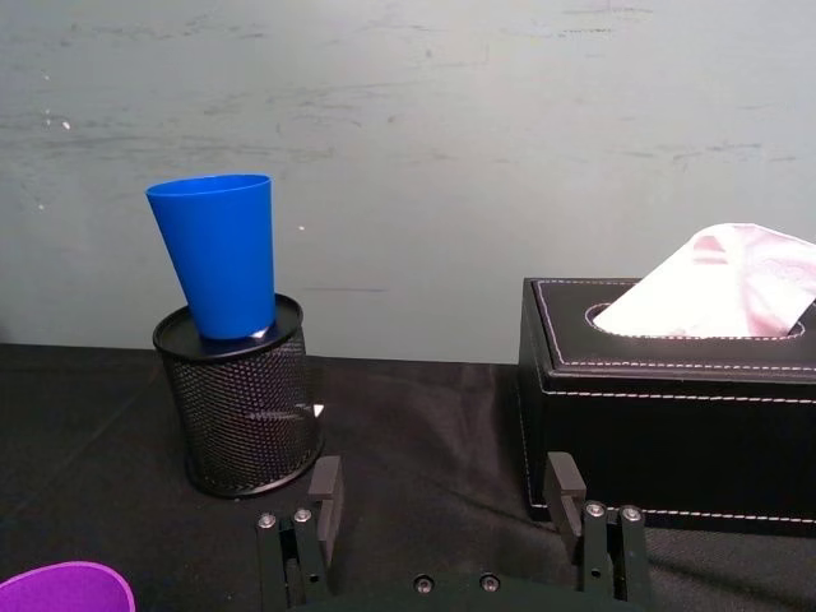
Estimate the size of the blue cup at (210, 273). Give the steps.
True size ≈ 9.4 cm
Opposite edges: (208, 177), (212, 338)
Size in pixels = √((212 - 208)² + (338 - 177)²) = 161 px
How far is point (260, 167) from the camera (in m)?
0.663
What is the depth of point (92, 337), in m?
0.836
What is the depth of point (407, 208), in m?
0.654
